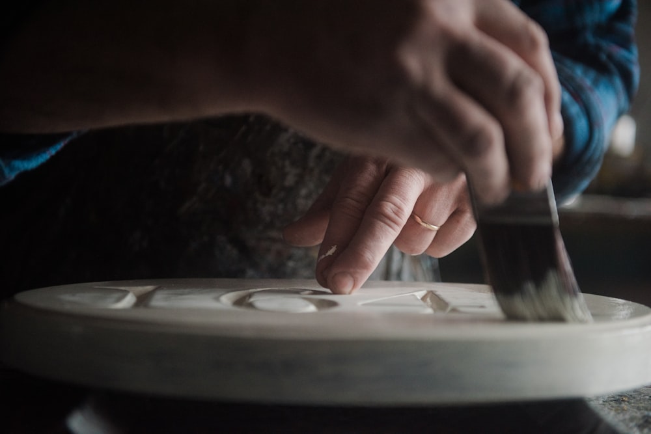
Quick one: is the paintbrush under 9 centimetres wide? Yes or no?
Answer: yes
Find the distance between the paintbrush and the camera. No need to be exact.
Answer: 48 centimetres or so.
